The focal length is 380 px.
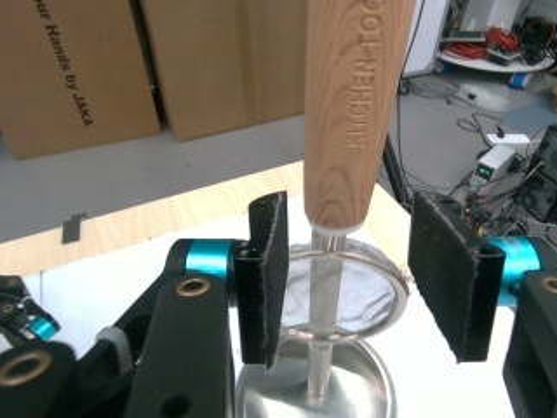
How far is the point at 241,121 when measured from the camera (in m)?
1.93

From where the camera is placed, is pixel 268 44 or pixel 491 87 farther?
pixel 491 87

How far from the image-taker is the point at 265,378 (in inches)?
13.96

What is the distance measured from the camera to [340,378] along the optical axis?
1.147ft

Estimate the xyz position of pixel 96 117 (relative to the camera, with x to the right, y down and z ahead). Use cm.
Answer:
(-79.1, -40.1, 172.6)

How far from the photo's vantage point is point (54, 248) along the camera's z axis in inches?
20.22

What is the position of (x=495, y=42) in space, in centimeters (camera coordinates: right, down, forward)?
(141.6, -108.7, 234.0)

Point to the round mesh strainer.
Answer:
(338, 300)

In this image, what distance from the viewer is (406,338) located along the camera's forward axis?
0.39m

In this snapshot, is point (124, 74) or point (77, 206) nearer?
point (77, 206)

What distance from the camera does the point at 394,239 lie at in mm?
500

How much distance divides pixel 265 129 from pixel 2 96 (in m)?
1.07

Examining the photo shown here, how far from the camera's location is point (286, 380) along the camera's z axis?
0.35m

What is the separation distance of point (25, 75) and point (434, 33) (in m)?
2.23

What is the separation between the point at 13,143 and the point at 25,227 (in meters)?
0.44

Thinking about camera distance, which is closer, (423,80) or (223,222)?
(223,222)

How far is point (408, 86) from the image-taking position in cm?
240.6

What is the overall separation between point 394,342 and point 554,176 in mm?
1338
